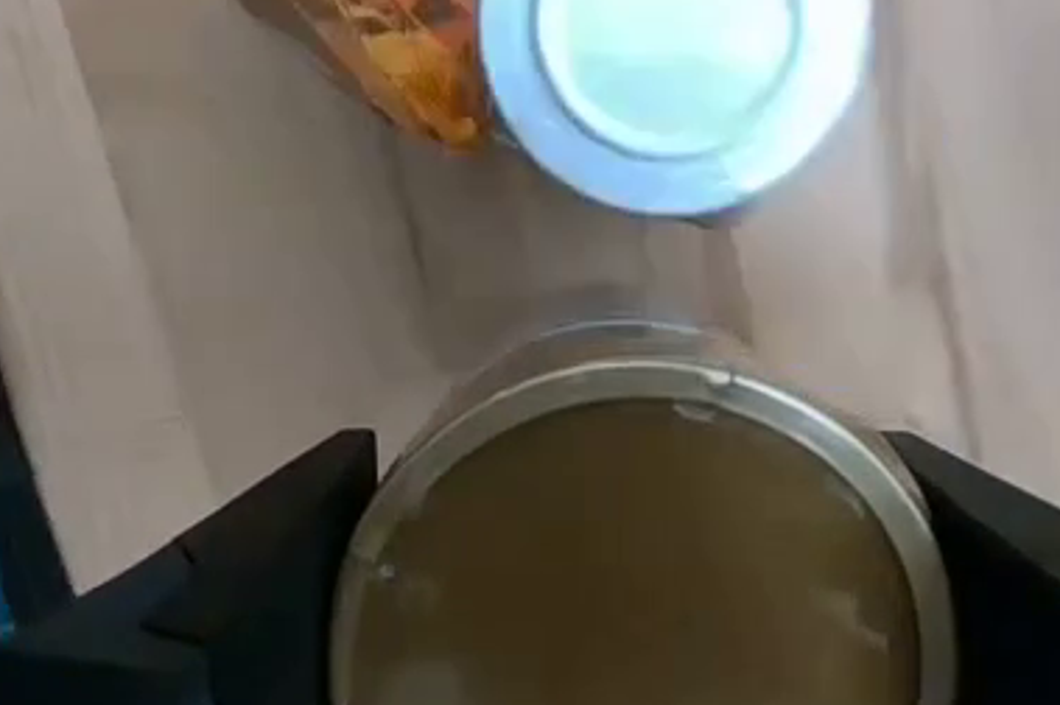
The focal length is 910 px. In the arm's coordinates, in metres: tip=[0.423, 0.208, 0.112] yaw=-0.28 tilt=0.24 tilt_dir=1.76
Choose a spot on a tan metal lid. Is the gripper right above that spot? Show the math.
Tan metal lid: at (641, 574)
Where the gripper would land: (632, 467)
Offset right in the image ~ 0.001 m
Offset up in the image ~ 0.000 m
Image right, in the arm's axes = (cos(yaw), sin(yaw)) = (cos(-0.28), sin(-0.28)) = (0.961, -0.276)
Image up, in the arm's axes = (-sin(yaw), cos(yaw)) = (0.276, 0.961)
Move = offset right * image right + offset up * image up = 0.001 * (0.961, -0.276) + 0.000 * (0.276, 0.961) = (0.001, 0.000) m
Goal = tip + move = (0.423, 0.208) + (0.001, 0.000) = (0.424, 0.208) m
Distance to move = sqrt(0.001**2 + 0.000**2) = 0.001 m
Lined up (within 0.02 m)? 0.001 < 0.02, so yes
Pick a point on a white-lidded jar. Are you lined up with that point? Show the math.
White-lidded jar: at (678, 9)
Where the gripper would land: (632, 467)
Offset right in the image ~ 0.004 m
Offset up in the image ~ 0.054 m
Image right, in the arm's axes = (cos(yaw), sin(yaw)) = (cos(-0.28), sin(-0.28)) = (0.961, -0.276)
Image up, in the arm's axes = (-sin(yaw), cos(yaw)) = (0.276, 0.961)
Move = offset right * image right + offset up * image up = 0.004 * (0.961, -0.276) + 0.054 * (0.276, 0.961) = (0.019, 0.051) m
Goal = tip + move = (0.423, 0.208) + (0.019, 0.051) = (0.442, 0.259) m
Distance to move = sqrt(0.019**2 + 0.051**2) = 0.054 m
Lined up (within 0.02 m)? 0.054 >= 0.02, so no
